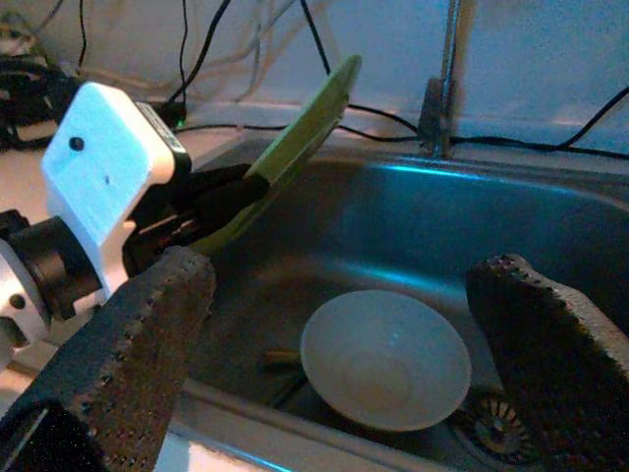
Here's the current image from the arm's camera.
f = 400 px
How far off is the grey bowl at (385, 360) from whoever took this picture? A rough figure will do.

16 inches.

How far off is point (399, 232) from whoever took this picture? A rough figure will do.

20 inches.

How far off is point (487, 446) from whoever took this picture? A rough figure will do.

15 inches.

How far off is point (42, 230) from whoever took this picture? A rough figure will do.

7 inches.

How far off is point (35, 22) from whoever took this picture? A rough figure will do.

28 inches.

